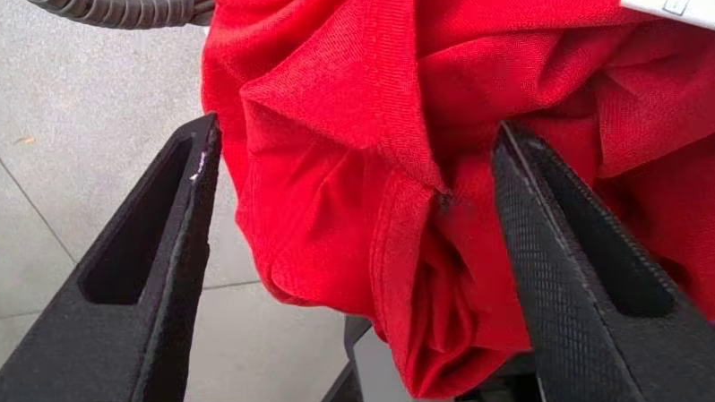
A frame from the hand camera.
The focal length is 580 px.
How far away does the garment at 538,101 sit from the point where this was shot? 120 mm
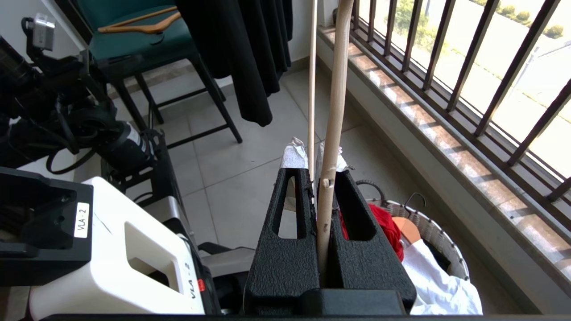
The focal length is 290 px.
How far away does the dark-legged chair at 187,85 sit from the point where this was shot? 1616 mm
